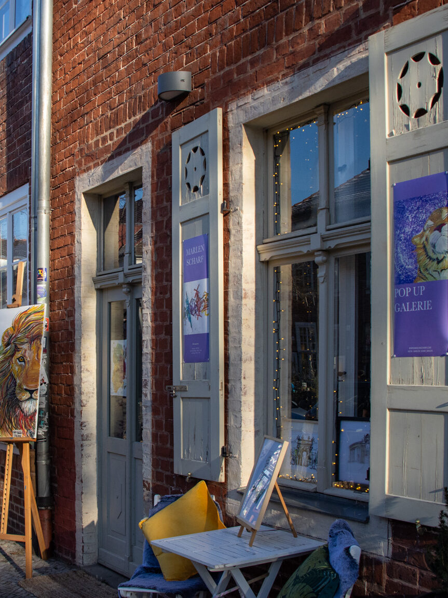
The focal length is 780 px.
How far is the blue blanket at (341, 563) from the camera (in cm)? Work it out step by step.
Edges: (336, 519), (344, 596)
Physical size: about 30.5 cm
Size in pixels = sqrt((344 - 336)^2 + (596 - 519)^2) = 77 px
Distance from the camera = focal length * physical size / size in pixels = 780 * 30.5 / 77 = 309.0 cm
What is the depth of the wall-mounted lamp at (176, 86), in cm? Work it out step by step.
Edges: (157, 86), (191, 86)
Physical size: about 21.6 cm
Size in pixels = 191 - 157 = 34 px
Distance from the camera = focal length * physical size / size in pixels = 780 * 21.6 / 34 = 495.5 cm
